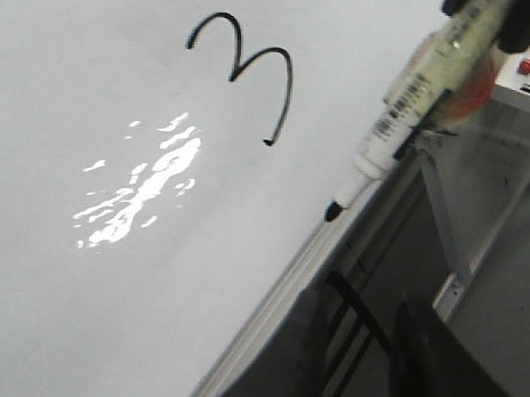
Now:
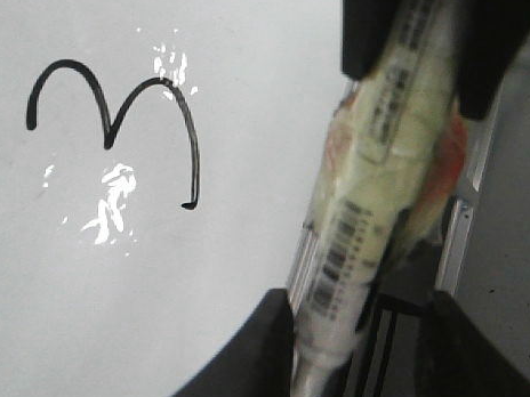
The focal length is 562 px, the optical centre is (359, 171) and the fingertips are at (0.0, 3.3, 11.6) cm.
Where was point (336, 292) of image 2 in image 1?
[392, 125]
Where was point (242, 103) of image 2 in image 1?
[330, 88]
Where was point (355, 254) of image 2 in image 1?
[412, 105]
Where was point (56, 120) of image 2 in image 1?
[206, 49]
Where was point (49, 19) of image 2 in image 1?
out of view
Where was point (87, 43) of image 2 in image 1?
[244, 9]
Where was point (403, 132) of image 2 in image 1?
[465, 41]
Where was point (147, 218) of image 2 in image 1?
[238, 140]
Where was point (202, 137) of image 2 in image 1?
[294, 99]
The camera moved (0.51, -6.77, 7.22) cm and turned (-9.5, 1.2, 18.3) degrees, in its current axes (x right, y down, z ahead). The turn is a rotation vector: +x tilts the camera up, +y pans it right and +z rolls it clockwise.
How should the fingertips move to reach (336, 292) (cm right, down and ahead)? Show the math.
In image 1: (392, 125)
Lens distortion: small
With the camera's turn undone = (392, 125) rotated by (9.5, -1.2, -18.3) degrees = (350, 24)
Shift in y = 24 − 292 = -268 px
Pixels from centre = 24 − 171 = -147 px
Depth = (focal length × move down − pixels from centre × move ahead) / shift = (562 × (-6.77) − (-147) × 7.22) / (-268) = (-3804.74 − (-1061.34)) / (-268) = -2743.4 / (-268) = 10.2 cm
Right of the camera = (x − centre x) × depth / focal length = (336 − 359) × 10.2 / 562 = -0.4 cm
Down from the camera = (y − centre y) × depth / focal length = (292 − 171) × 10.2 / 562 = 2.2 cm
Offset = (right, down, depth) − fingertips = (-0.4, 2.2, 10.2) − (0.0, 3.3, 11.6) = (-0.4, -1.1, -1.4) cm
Would closing now pinch that exact spot? maybe
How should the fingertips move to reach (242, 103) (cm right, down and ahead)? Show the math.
In image 1: (330, 88)
Lens distortion: small
With the camera's turn undone = (330, 88) rotated by (9.5, -1.2, -18.3) degrees = (276, 7)
Shift in y = 7 − 103 = -96 px
Pixels from centre = 7 − 171 = -164 px
Depth = (focal length × move down − pixels from centre × move ahead) / shift = (562 × (-6.77) − (-164) × 7.22) / (-96) = (-3804.74 − (-1184.08)) / (-96) = -2620.66 / (-96) = 27.3 cm
Right of the camera = (x − centre x) × depth / focal length = (242 − 359) × 27.3 / 562 = -5.7 cm
Down from the camera = (y − centre y) × depth / focal length = (103 − 171) × 27.3 / 562 = -3.3 cm
Offset = (right, down, depth) − fingertips = (-5.7, -3.3, 27.3) − (0.0, 3.3, 11.6) = (-5.7, -6.6, 15.7) cm
Would closing now pinch that exact spot? no
